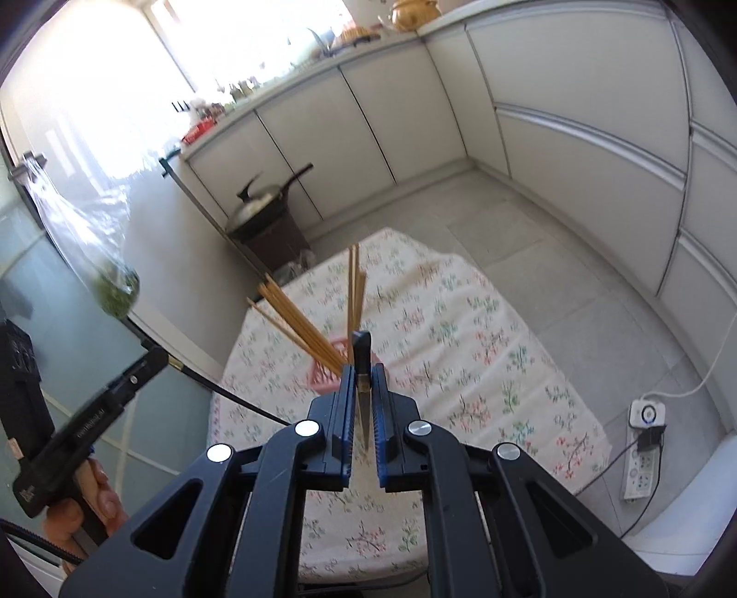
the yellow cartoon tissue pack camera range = not in view
